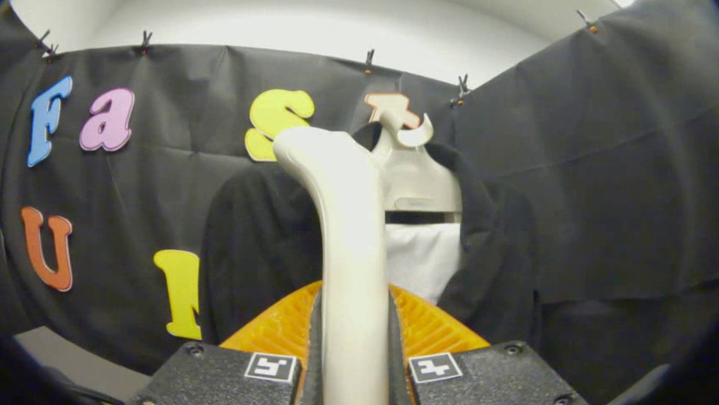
In terms of distance from the camera, by what margin does pixel (304, 69) exceed the dark jacket at (251, 247)?
54.2 cm.
In terms of distance from the camera, by what margin does pixel (201, 149) exceed the white shirt at (426, 260)?
40.0 cm.
In terms of distance from the camera, by what margin does pixel (385, 63) exceed pixel (279, 287)?
67.1 cm.
In terms of distance from the camera, by what margin does pixel (145, 257) exceed pixel (208, 235)?
32.5 cm.
So how far is the white shirt at (426, 260) from the dark jacket at (251, 247)?
16.9 cm.
In this image, is pixel (511, 119) over 200 cm away from the camera?
No.
